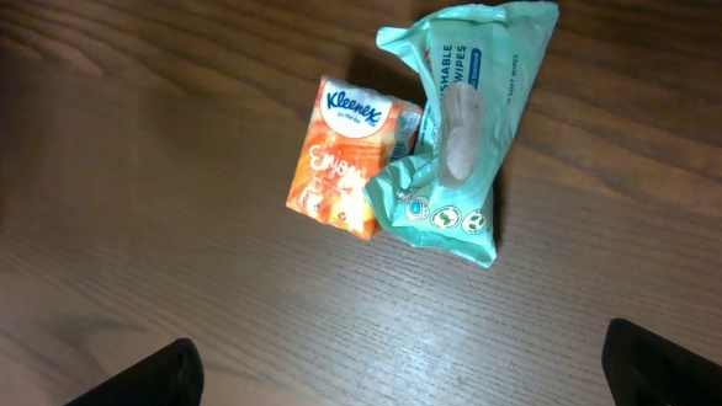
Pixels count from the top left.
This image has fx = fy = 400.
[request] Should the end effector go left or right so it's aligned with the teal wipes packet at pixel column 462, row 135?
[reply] right
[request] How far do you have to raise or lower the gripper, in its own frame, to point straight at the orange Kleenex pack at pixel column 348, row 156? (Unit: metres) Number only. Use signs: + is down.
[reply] -0.017
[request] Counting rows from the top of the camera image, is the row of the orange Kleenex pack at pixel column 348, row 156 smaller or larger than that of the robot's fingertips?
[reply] smaller
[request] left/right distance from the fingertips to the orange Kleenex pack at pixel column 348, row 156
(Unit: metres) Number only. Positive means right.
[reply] -0.022
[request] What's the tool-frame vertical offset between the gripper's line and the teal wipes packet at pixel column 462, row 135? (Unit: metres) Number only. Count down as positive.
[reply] -0.033
